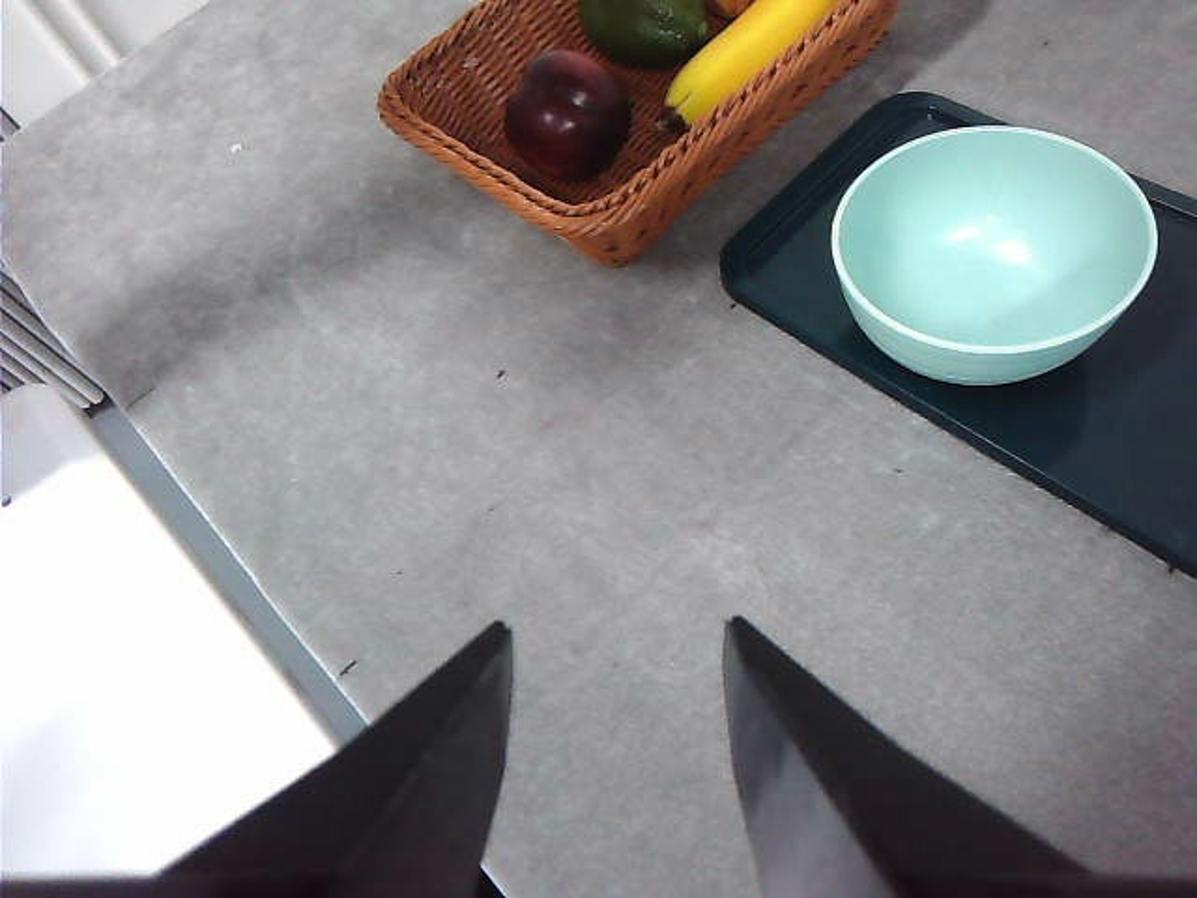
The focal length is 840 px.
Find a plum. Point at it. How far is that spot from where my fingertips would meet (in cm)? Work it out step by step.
Where the fingertips would meet: at (620, 649), depth ~ 12.3 cm
Plum: at (565, 113), depth ~ 43.2 cm
Ahead = object depth - fingertip depth = 43.2 - 12.3 = 30.9 cm
Right of the fingertips ~ -2.5 cm
Down from the fingertips ~ -20.0 cm
Distance = sqrt(ahead**2 + right**2 + down**2) = sqrt(30.9**2 + (-2.5)**2 + (-20.0)**2) = 36.9 cm
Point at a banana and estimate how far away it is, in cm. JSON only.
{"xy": [758, 45], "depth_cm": 42.9}
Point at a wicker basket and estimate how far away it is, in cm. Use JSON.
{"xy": [618, 197], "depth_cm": 38.1}
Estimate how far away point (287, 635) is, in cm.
37.6
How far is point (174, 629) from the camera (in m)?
0.383
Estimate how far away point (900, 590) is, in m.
0.329
